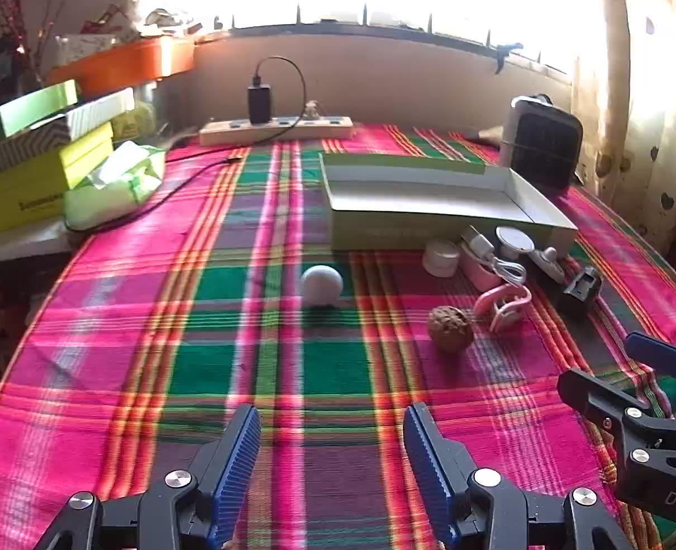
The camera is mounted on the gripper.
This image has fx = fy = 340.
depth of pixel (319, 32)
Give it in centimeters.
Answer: Measured from the camera, pixel (319, 32) is 59.5 cm away.
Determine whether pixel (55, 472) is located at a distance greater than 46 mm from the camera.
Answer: Yes
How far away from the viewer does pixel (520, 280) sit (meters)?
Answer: Pixel (520, 280) sits 0.220 m from the camera.
